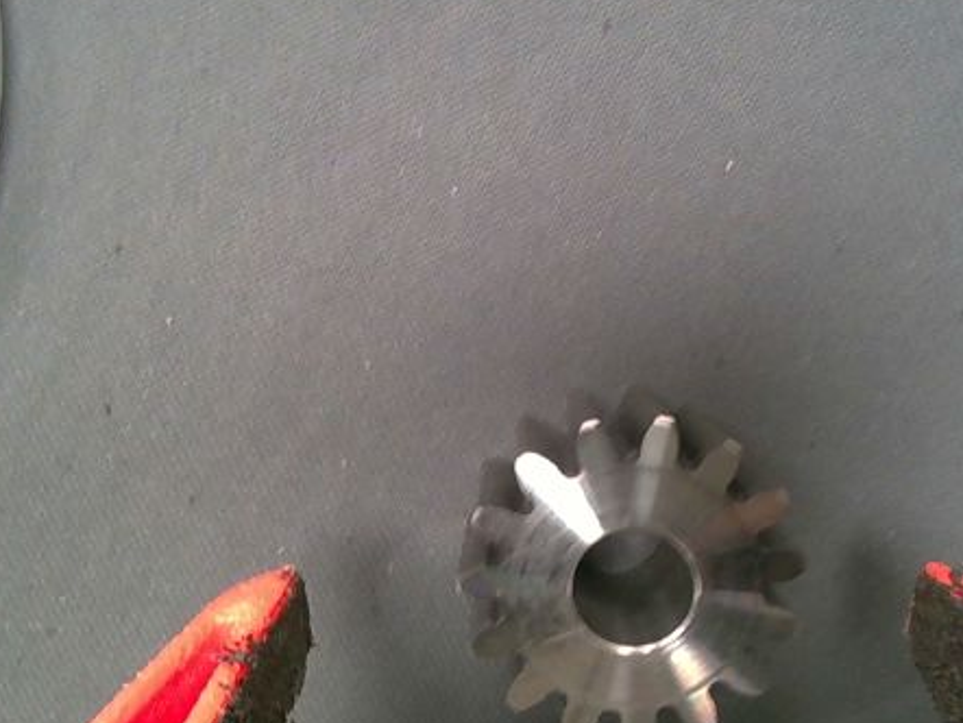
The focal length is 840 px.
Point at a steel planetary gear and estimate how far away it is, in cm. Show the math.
Location: (622, 567)
Edges: (489, 657), (785, 497)
Size in pixels = √((785 - 489)² + (657 - 497)²) = 336 px
Physical size ≈ 4.3 cm
Depth = focal length × physical size / size in pixels = 840 × 4.3 / 336 = 10.8 cm
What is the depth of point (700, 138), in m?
0.116
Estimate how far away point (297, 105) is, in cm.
11.3
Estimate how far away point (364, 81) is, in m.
0.114
